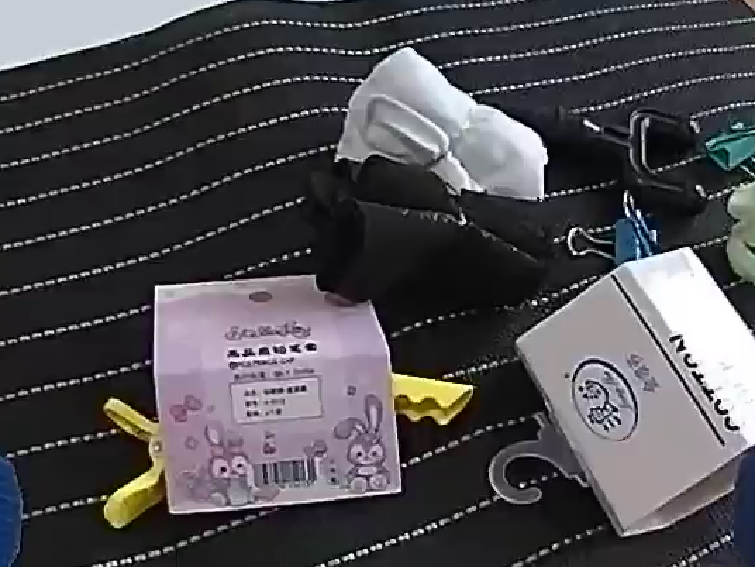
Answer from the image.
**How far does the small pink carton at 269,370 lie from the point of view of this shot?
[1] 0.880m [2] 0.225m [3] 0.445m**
[2]

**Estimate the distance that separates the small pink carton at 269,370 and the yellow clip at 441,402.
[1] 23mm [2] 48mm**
[2]

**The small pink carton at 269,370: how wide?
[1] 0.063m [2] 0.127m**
[1]

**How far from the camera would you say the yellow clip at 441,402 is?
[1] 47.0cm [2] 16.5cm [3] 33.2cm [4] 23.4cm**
[4]

